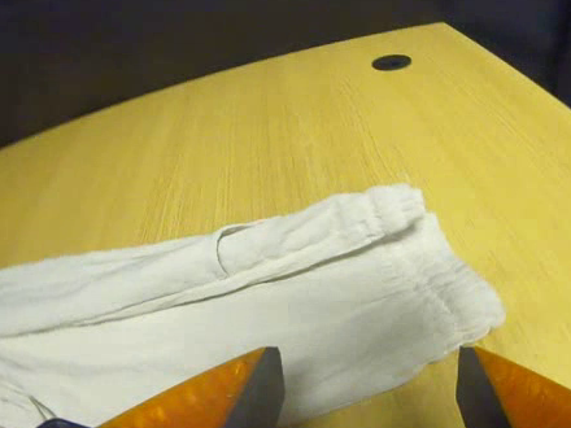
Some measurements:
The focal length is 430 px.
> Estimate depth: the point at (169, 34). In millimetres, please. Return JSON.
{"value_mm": 532}
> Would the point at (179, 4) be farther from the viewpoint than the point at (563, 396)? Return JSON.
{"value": true}
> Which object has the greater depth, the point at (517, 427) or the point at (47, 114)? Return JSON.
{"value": "point at (47, 114)"}
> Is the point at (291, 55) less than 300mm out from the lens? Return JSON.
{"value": false}
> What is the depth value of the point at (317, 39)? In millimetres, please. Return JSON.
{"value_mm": 562}
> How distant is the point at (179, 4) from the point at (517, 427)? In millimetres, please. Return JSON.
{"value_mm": 606}
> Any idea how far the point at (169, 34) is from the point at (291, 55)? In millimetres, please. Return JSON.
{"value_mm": 186}
